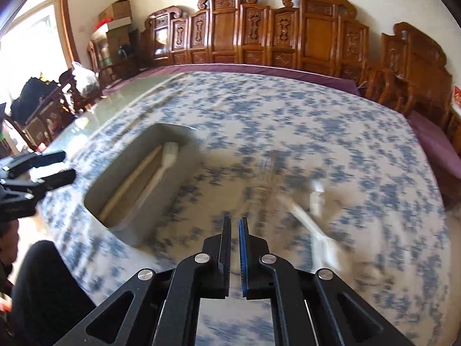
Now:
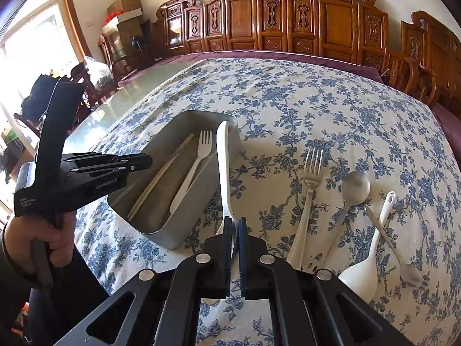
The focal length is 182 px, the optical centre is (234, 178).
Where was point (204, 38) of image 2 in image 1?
[188, 50]
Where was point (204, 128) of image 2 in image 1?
[171, 140]
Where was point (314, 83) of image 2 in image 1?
[282, 96]
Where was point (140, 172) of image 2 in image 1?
[112, 180]
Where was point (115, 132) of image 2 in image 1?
[95, 140]
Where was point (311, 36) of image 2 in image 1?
[290, 50]
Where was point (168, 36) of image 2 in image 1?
[154, 46]
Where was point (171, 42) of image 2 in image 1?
[156, 53]
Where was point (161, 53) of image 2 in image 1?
[146, 64]
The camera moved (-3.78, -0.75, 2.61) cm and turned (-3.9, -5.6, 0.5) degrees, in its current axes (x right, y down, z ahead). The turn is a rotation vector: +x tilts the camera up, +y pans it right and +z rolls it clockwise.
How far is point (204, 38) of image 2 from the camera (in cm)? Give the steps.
Same point in image 1: (188, 50)
Lens distortion: too large to triangulate
Depth ≈ 120.1 cm
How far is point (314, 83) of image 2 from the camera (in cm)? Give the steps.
Same point in image 1: (282, 96)
Lens distortion: too large to triangulate
Depth ≈ 42.0 cm
